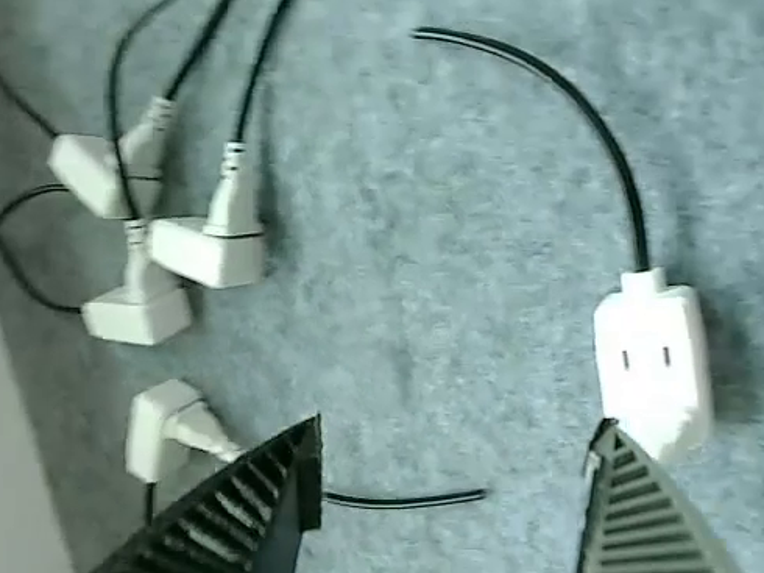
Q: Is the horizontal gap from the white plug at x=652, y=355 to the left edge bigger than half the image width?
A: yes
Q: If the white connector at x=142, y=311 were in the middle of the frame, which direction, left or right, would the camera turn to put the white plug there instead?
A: right
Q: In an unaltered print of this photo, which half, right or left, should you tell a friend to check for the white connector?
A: left
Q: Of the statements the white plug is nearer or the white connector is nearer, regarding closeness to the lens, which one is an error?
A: the white connector is nearer
